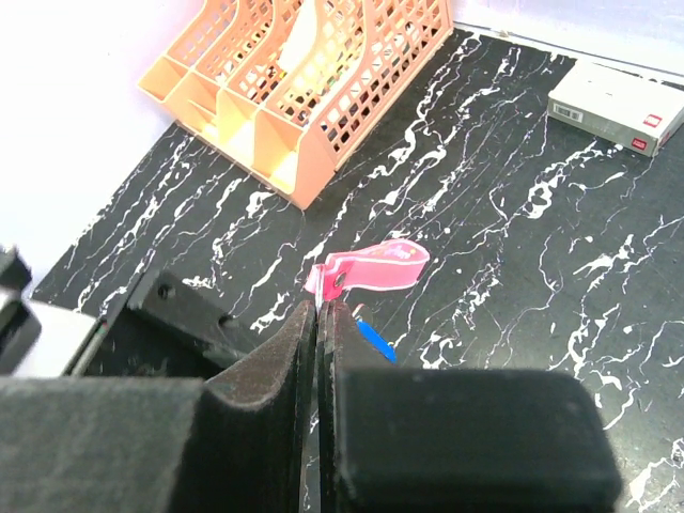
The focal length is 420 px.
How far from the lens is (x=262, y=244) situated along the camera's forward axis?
0.54 metres

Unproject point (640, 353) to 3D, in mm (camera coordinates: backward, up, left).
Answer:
(-354, -79, -254)

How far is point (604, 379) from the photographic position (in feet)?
1.17

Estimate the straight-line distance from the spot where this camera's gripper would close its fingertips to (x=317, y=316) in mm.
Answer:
6

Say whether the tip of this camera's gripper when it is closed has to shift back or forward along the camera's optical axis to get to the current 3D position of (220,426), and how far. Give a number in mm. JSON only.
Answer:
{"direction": "back", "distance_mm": 107}

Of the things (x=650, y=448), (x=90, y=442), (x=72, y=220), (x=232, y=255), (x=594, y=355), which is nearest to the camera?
(x=90, y=442)

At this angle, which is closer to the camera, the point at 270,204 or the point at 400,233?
the point at 400,233

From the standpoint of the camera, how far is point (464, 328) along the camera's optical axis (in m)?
0.41

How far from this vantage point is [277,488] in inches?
2.66

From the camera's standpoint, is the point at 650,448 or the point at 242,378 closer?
the point at 242,378

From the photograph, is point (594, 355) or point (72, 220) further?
point (72, 220)

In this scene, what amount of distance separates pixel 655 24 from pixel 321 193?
0.40 m

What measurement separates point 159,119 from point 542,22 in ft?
1.92

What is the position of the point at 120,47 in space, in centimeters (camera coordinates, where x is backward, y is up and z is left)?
(-61.2, 31.3, 32.7)

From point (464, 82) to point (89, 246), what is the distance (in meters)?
0.60

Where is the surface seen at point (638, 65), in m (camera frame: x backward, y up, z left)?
(-0.459, 0.215, -0.327)

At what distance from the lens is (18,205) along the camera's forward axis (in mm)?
621

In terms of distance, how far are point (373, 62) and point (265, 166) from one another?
18.7 centimetres

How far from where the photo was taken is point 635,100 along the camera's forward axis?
0.40 metres

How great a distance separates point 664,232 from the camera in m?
0.38

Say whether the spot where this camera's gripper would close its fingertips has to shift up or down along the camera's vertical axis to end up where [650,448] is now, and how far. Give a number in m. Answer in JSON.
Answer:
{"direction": "down", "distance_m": 0.131}

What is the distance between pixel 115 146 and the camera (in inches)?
26.66

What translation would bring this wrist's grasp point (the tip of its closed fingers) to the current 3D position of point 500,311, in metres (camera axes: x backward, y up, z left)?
(-0.257, -0.033, -0.161)

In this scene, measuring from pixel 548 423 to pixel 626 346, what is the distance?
405mm

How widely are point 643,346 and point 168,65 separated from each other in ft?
2.25

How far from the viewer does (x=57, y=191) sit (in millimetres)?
648

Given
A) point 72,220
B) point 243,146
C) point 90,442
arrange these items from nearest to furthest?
point 90,442
point 243,146
point 72,220
